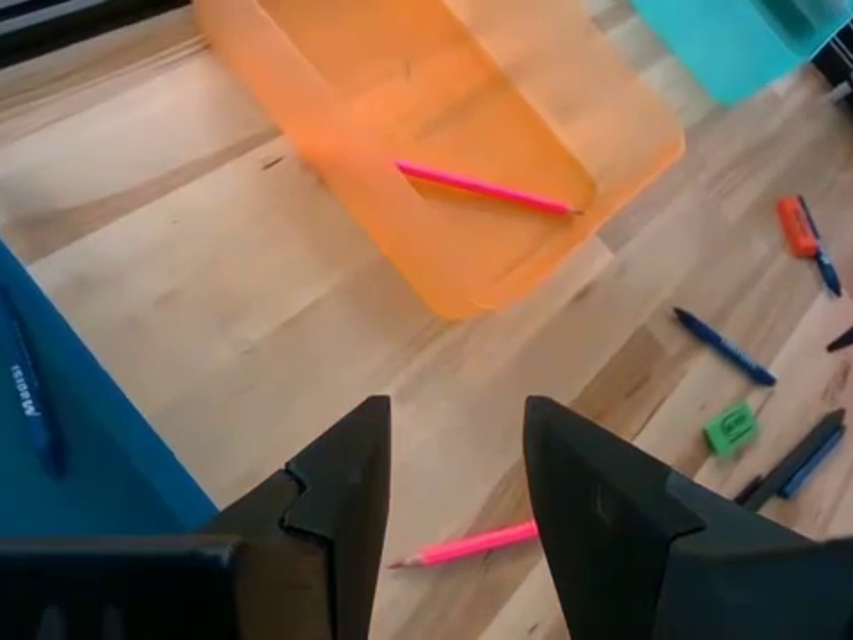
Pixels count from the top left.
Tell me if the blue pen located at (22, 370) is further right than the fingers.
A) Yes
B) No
B
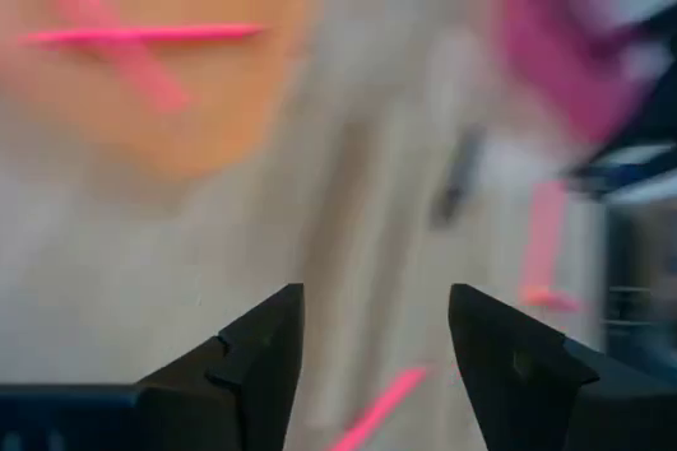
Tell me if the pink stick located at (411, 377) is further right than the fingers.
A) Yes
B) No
A
